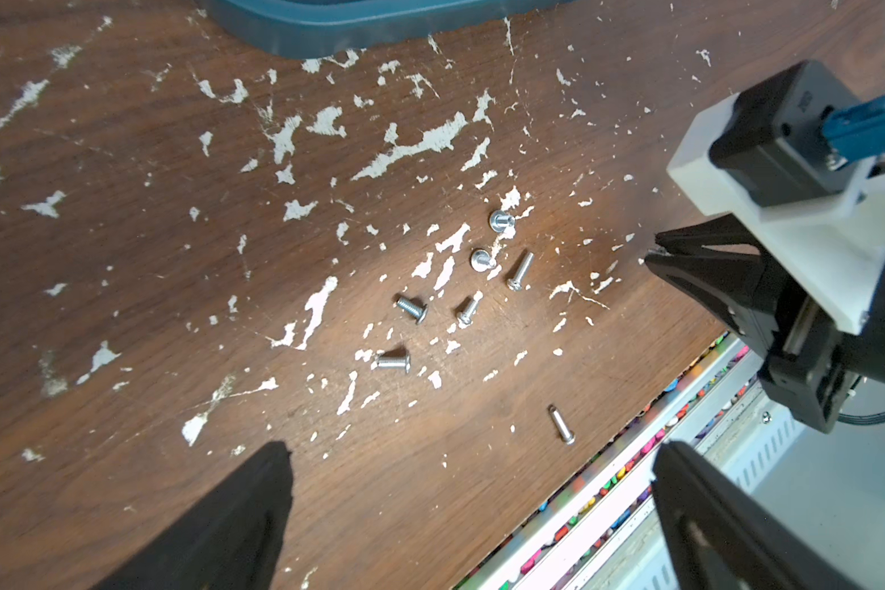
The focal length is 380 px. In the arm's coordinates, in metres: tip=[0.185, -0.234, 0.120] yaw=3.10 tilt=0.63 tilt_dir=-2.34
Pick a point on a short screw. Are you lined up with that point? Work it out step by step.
Short screw: at (556, 415)
Where the gripper would land, going straight down: (374, 349)
Gap right in the picture ≈ 0.112 m
Gap up in the picture ≈ -0.051 m
Picture right, in the arm's axes = (cos(yaw), sin(yaw)) = (cos(3.10), sin(3.10)) = (-0.999, 0.042)
Picture up, in the arm's axes = (-sin(yaw), cos(yaw)) = (-0.042, -0.999)
Move = gap right * picture right + gap up * picture up = 0.112 * (-0.999, 0.042) + (-0.051) * (-0.042, -0.999) = (-0.110, 0.056) m
New position = tip + move = (0.185, -0.234) + (-0.110, 0.056) = (0.075, -0.178) m
Distance to move = sqrt((-0.110)^2 + 0.056^2) = 0.123 m
Lined up (within 0.02 m)? 0.123 >= 0.02, so no
